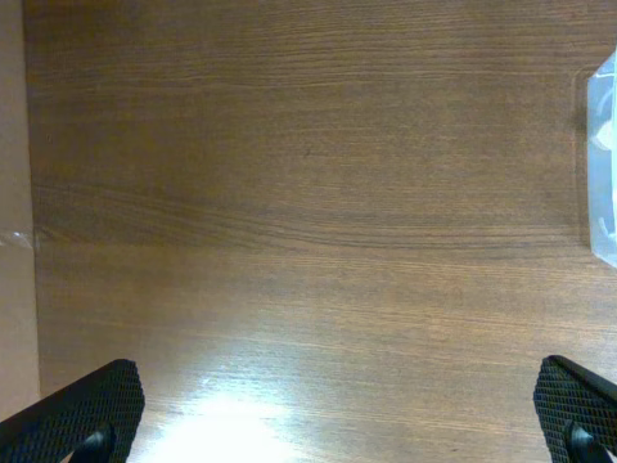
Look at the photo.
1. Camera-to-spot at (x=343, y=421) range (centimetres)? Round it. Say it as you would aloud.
forty-four centimetres
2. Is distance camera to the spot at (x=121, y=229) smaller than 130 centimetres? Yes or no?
yes
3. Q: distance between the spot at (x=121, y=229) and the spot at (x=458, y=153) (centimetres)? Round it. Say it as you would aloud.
thirty-nine centimetres
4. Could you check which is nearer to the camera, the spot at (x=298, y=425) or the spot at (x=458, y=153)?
the spot at (x=458, y=153)
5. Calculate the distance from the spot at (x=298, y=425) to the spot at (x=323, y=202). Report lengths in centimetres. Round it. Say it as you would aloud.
twenty-five centimetres
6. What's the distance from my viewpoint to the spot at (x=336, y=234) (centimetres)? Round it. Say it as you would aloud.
forty-three centimetres
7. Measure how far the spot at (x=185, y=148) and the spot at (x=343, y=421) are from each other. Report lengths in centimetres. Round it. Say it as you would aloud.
thirty-five centimetres
